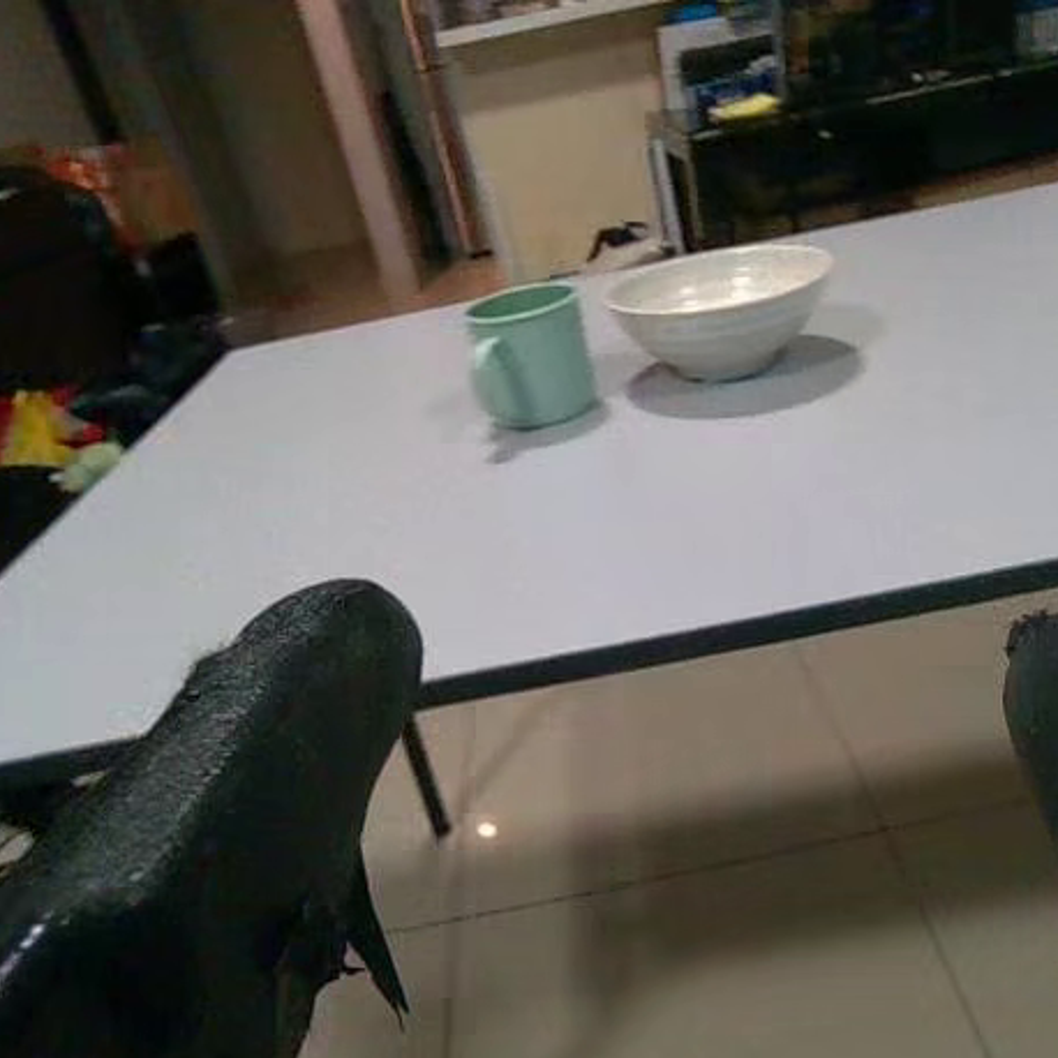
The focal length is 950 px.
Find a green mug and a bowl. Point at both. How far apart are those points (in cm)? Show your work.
Green mug: pixel (534, 368), depth ~ 57.9 cm
Bowl: pixel (719, 313), depth ~ 55.4 cm
Difference across the image ~ 11.5 cm
Depth difference = 57.9 - 55.4 = 2.5 cm
Total distance = sqrt(difference across the image**2 + depth difference**2) = sqrt(11.5**2 + 2.5**2) = 11.8 cm
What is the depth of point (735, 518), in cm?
44.9
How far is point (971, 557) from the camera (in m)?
0.379
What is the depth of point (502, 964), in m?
0.998
